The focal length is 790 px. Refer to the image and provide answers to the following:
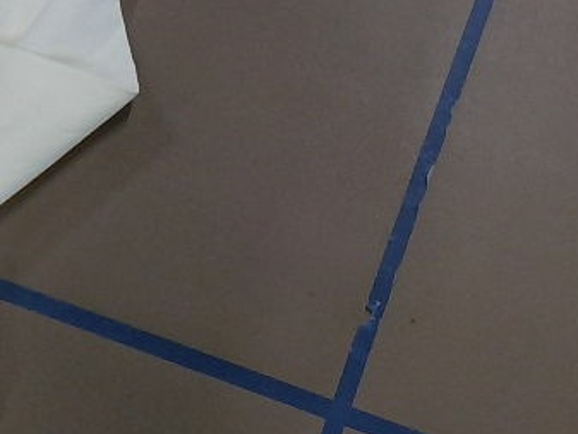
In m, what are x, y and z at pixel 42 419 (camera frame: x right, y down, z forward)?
(-0.122, 0.100, 0.395)

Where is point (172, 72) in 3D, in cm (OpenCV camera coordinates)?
(-6.3, -7.8, 42.9)

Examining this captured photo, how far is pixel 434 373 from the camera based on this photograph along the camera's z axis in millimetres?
404

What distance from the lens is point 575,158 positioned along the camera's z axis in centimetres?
42.6

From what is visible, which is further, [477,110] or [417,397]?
[477,110]

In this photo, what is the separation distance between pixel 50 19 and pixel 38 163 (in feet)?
0.28

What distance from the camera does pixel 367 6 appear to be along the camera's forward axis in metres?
0.44

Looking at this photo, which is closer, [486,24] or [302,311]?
[302,311]

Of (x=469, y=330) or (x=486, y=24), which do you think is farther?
(x=486, y=24)

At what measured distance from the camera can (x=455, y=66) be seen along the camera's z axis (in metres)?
0.43

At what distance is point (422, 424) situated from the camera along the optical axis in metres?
0.40

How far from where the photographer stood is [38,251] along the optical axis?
1.347 ft

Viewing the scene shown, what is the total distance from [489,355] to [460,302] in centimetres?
3.1

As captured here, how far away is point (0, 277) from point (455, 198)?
23.9 cm

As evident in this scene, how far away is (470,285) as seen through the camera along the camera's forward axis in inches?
16.25

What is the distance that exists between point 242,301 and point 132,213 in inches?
2.89

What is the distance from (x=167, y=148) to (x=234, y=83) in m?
0.05

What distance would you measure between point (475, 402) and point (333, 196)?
5.06 inches

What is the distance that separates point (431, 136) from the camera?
0.43 metres

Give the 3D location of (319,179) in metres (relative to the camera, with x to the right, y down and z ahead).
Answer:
(0.016, -0.020, 0.421)

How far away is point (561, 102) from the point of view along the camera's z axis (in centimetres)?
43.2
